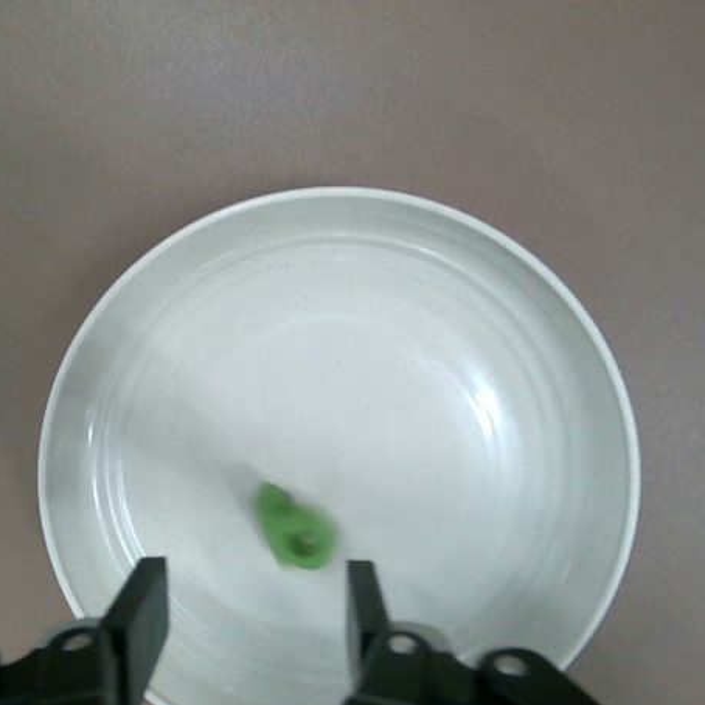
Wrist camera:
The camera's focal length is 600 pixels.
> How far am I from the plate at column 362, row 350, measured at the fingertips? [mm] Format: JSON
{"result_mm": 90}
